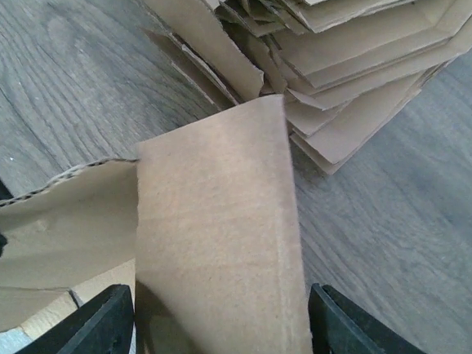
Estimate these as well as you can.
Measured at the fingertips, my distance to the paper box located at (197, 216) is 29 mm.
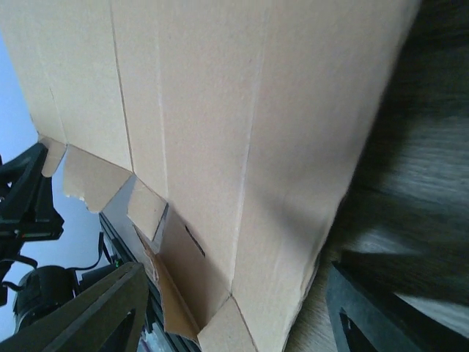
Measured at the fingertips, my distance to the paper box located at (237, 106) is 62 mm.
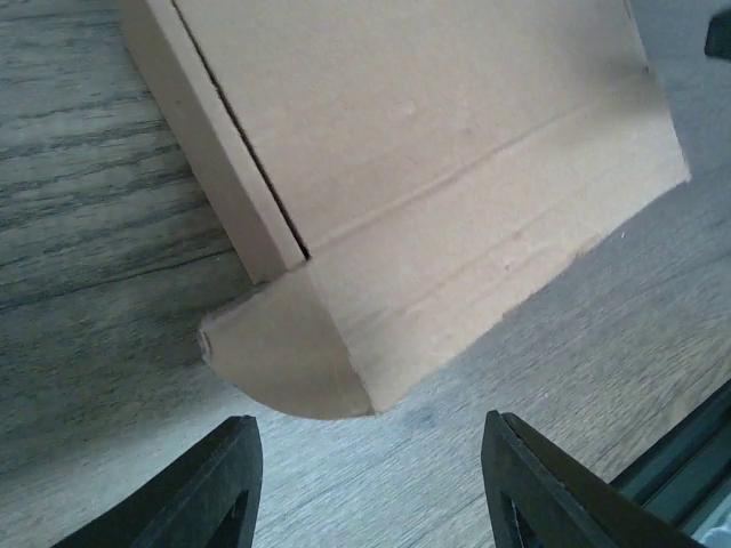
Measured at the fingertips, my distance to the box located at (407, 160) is 79 mm.
